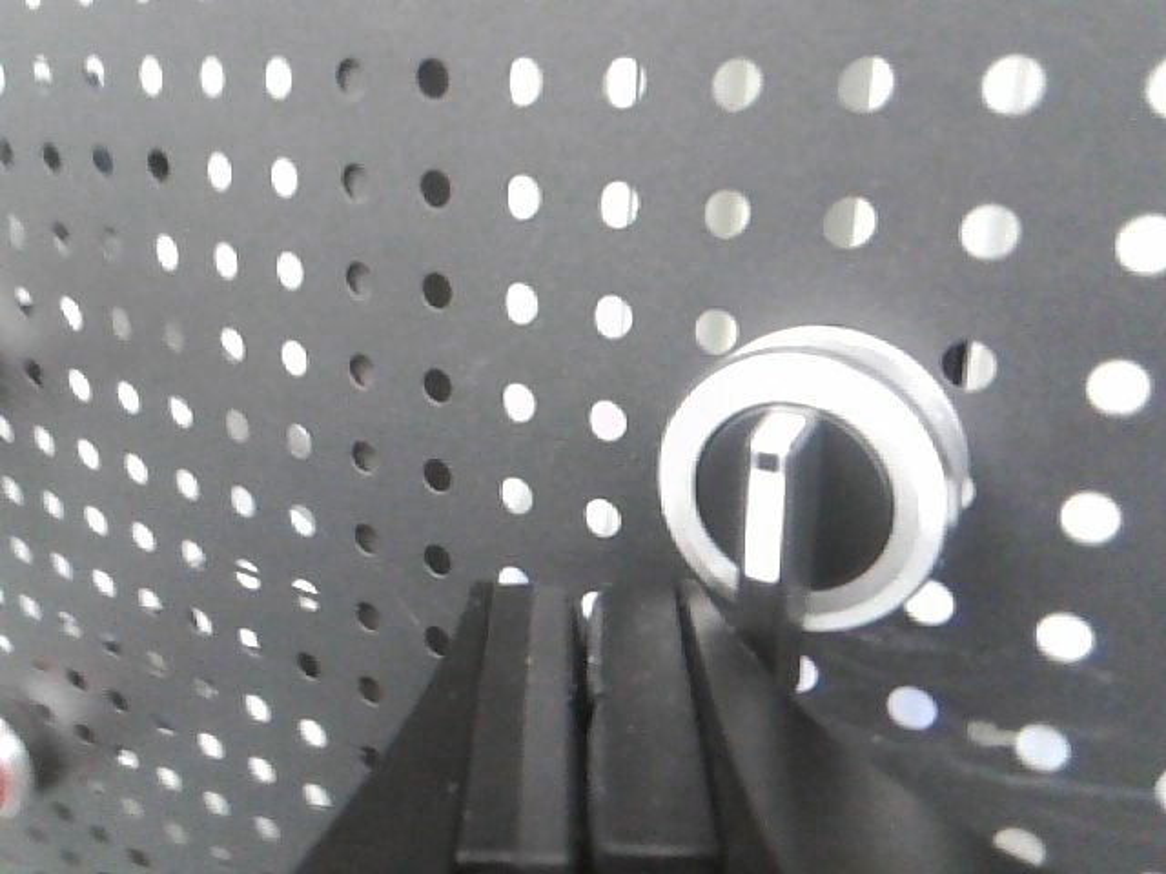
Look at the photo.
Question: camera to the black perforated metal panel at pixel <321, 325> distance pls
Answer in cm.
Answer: around 16.8cm

